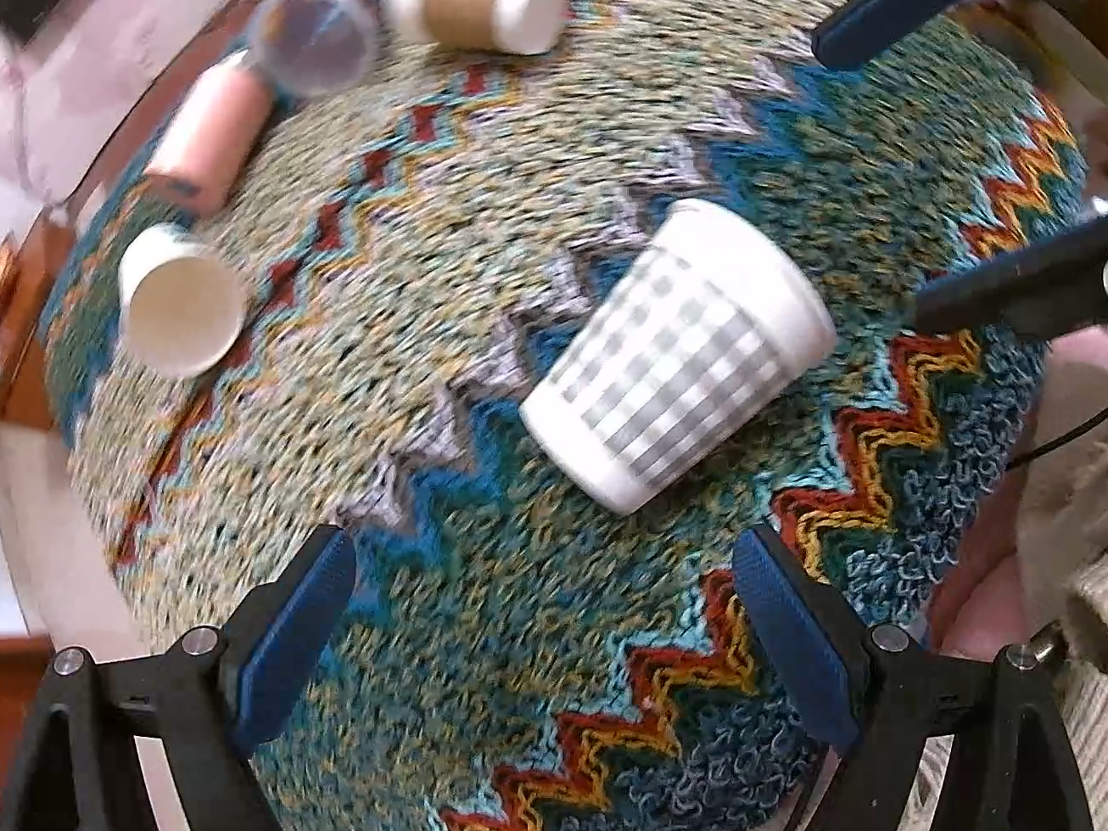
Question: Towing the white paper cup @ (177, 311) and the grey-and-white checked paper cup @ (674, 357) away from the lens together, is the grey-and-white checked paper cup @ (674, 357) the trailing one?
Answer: Yes

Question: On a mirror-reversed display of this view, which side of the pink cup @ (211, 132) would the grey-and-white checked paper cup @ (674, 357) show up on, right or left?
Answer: Left

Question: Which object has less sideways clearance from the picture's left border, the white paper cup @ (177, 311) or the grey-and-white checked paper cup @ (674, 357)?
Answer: The white paper cup

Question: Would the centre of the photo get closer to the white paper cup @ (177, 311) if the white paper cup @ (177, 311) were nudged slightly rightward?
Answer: Yes

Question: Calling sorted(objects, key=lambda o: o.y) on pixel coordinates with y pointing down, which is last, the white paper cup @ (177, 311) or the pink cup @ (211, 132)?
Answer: The white paper cup

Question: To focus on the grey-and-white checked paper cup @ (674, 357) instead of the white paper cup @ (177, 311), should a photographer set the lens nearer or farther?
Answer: Nearer

